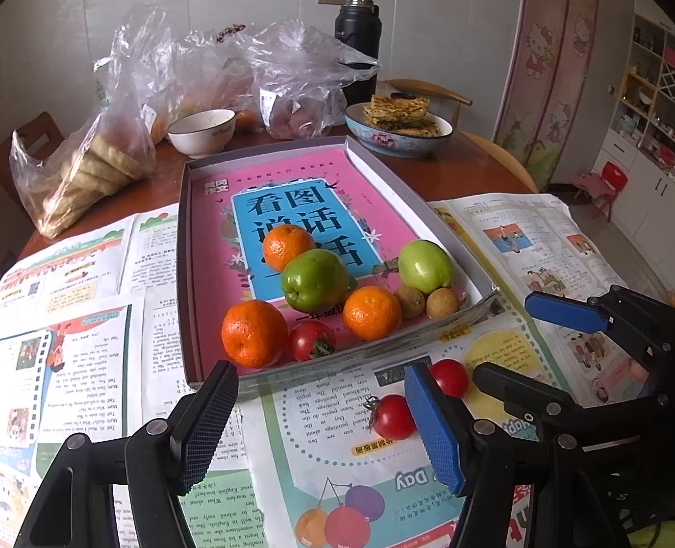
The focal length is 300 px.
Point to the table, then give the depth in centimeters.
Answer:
[468, 172], 44.1 centimeters

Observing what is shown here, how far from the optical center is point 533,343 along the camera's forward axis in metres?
0.22

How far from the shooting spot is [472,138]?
0.63 m

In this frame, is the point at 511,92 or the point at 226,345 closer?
the point at 226,345

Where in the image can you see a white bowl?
(201, 130)

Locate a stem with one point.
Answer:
[374,406]

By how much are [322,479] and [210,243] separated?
0.22m

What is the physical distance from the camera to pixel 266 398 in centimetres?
18.4

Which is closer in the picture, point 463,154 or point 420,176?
point 420,176

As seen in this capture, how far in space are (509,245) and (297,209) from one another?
24.7 cm

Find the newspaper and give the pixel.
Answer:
(85, 344)

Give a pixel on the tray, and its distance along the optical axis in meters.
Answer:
(185,265), 0.231 meters

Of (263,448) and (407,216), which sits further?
(407,216)

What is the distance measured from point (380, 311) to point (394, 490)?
0.12m

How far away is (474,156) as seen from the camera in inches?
19.70

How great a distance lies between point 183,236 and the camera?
0.817ft

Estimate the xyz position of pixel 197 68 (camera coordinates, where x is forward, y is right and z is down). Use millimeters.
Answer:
(367, -220, -336)

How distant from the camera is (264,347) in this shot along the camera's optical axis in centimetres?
16.7

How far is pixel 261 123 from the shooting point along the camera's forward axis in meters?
0.48

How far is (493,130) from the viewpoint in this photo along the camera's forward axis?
1.44 meters

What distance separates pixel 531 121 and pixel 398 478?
81.41 inches

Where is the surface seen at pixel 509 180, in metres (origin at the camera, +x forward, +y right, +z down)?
(0.450, 0.300, -0.165)

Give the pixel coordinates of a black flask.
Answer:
[358,45]
